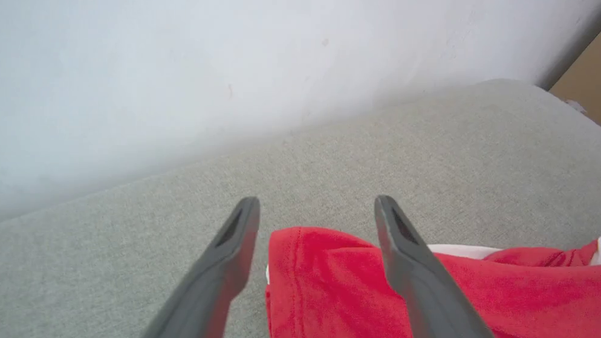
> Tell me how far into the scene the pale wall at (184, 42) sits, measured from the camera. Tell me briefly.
11.7 inches or so.
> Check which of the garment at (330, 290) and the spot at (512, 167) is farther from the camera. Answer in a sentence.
That would be the spot at (512, 167).
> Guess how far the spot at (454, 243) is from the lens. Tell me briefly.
Roughly 9.1 inches.
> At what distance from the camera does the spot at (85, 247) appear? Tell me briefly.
About 8.3 inches from the camera.
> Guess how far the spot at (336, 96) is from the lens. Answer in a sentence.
The camera is 18.1 inches from the spot at (336, 96).
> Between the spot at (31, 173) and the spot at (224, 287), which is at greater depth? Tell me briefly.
Looks like the spot at (31, 173).
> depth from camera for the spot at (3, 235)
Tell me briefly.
Depth: 8.6 inches.
